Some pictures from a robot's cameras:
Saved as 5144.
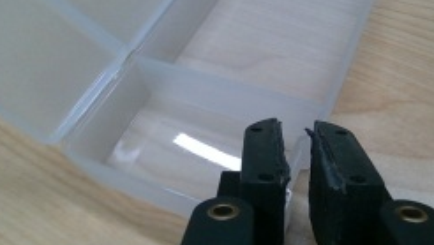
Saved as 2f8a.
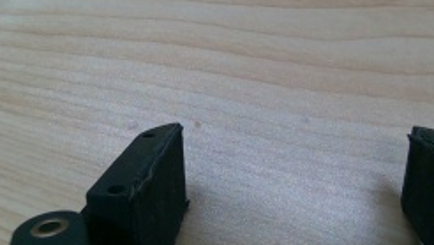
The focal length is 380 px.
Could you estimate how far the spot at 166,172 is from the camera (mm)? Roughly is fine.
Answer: 81 millimeters.
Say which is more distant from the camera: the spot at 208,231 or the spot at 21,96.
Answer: The spot at 21,96.
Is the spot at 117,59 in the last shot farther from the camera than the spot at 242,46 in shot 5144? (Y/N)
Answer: N.
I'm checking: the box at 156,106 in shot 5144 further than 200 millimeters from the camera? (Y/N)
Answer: N.
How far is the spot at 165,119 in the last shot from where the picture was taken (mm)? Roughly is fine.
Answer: 124 millimeters.
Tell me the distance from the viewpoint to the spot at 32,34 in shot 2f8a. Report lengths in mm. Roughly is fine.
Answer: 148 millimeters.
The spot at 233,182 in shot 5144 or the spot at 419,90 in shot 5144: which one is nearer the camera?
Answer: The spot at 233,182 in shot 5144.
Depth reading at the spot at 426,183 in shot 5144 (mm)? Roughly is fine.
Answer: 115 millimeters.
